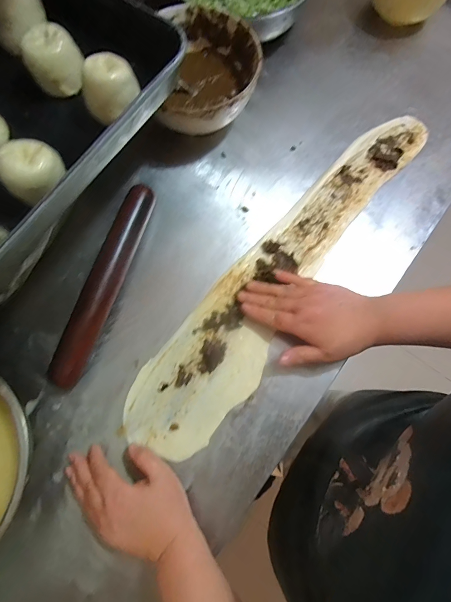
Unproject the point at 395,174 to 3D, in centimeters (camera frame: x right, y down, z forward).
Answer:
(24.5, -18.3, 48.5)

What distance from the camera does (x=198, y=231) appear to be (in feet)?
1.550

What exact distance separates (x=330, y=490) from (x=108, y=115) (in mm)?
439

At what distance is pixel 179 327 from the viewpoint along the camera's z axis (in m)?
0.439

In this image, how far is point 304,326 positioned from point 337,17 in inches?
22.24

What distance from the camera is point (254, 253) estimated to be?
1.496 ft

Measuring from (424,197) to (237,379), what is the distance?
372 millimetres

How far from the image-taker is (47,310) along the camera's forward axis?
44.0cm

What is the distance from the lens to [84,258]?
0.461 meters

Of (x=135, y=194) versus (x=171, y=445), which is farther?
(x=135, y=194)

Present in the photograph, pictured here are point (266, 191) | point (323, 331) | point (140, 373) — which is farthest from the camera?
point (266, 191)

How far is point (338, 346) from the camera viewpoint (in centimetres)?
37.7

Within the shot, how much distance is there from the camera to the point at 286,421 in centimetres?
40.9

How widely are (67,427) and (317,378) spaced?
307 mm

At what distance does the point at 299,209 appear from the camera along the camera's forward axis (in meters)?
0.474

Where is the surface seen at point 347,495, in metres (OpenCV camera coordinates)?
(0.104, 0.165, 0.287)

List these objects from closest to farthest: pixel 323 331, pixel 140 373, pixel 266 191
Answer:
1. pixel 323 331
2. pixel 140 373
3. pixel 266 191

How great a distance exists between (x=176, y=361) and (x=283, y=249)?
0.675 feet

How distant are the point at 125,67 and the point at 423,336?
42.1 cm

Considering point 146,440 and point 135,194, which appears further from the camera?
point 135,194

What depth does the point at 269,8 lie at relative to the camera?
55.1 cm

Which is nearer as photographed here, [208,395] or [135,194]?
[208,395]

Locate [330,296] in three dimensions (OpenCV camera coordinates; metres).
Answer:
(0.121, -0.005, 0.388)
